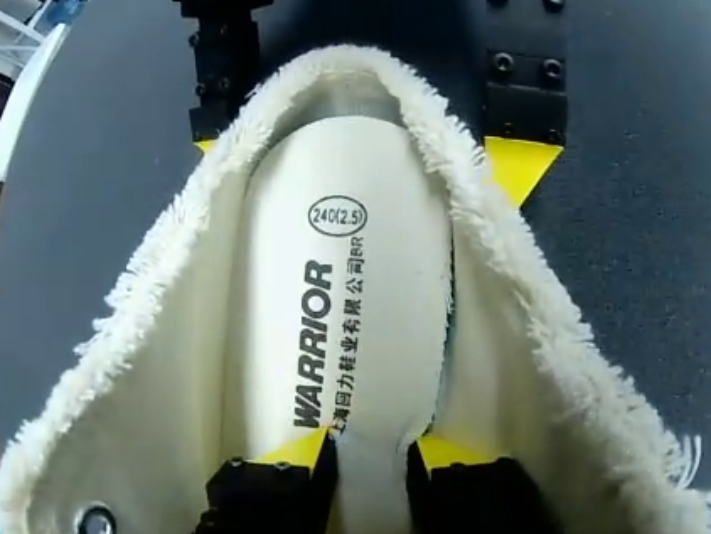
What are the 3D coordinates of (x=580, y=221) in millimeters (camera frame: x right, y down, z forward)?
(76, -17, 104)

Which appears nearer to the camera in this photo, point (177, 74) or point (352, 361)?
point (352, 361)

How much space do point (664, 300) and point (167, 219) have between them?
0.510ft

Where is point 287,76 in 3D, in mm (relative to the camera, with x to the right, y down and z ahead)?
(-19, -53, 88)

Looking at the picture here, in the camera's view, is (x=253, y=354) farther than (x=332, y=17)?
No

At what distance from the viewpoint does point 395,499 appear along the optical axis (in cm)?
8.8

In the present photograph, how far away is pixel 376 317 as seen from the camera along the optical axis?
0.098 metres

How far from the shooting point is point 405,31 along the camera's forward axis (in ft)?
0.433

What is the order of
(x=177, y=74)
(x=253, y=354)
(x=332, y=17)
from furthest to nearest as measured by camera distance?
1. (x=177, y=74)
2. (x=332, y=17)
3. (x=253, y=354)

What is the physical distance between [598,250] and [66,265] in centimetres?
28.3

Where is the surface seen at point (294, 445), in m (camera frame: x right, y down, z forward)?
(-0.017, 0.049, 0.088)

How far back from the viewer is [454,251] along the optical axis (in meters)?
0.093

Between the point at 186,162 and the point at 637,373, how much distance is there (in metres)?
0.207

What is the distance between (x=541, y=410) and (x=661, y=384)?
7.8 cm

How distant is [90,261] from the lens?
0.168 m

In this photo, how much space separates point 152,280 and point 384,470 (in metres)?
0.080

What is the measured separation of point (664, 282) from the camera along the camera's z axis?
9.2cm

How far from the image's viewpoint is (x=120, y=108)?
182 millimetres

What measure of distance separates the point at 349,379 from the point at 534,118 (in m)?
0.086

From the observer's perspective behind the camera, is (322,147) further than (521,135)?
Yes

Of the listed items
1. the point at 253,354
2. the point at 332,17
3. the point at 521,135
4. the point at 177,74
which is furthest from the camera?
the point at 177,74

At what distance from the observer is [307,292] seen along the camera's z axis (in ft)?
0.334

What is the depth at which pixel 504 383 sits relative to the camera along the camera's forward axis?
0.239ft
